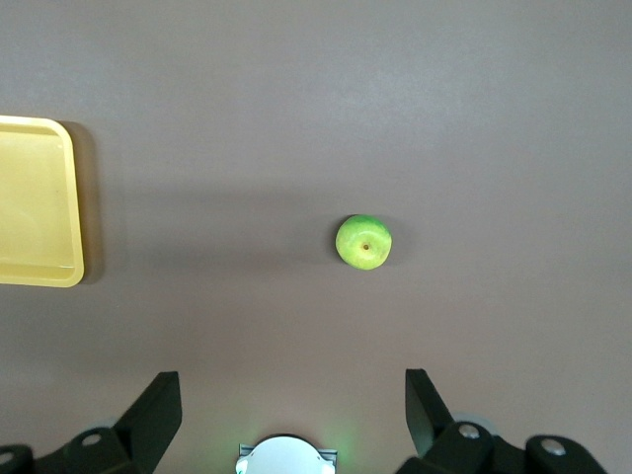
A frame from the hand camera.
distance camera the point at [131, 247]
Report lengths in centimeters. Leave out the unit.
63
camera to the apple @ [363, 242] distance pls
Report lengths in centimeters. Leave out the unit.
55
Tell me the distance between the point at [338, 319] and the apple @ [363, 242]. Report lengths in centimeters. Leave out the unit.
17
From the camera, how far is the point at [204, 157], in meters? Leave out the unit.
0.59
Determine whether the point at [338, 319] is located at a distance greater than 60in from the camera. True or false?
False.
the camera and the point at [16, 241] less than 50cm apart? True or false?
False.
